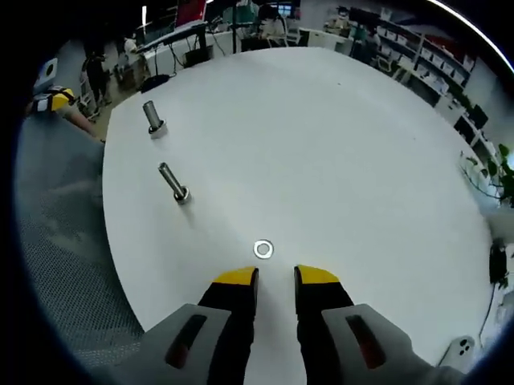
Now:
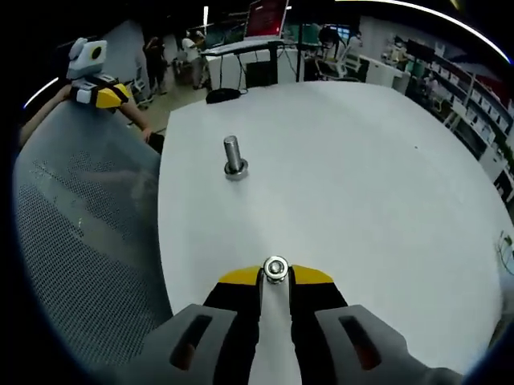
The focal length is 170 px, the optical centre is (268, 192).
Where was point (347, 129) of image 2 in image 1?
[263, 80]
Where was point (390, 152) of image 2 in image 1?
[308, 89]
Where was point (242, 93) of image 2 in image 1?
[171, 76]
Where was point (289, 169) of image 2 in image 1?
[203, 118]
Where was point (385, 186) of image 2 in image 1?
[298, 112]
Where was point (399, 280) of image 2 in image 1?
[328, 186]
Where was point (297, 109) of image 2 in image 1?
[217, 76]
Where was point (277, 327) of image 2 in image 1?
[195, 248]
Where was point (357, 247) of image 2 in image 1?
[268, 160]
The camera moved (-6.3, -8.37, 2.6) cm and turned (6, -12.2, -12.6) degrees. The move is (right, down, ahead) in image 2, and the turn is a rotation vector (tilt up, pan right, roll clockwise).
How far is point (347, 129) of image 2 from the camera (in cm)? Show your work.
Same point in image 1: (263, 80)
Lens distortion: too large to triangulate
Depth: about 35.3 cm
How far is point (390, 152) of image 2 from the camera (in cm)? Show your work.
Same point in image 1: (308, 89)
Lens distortion: too large to triangulate
Depth: about 30.4 cm
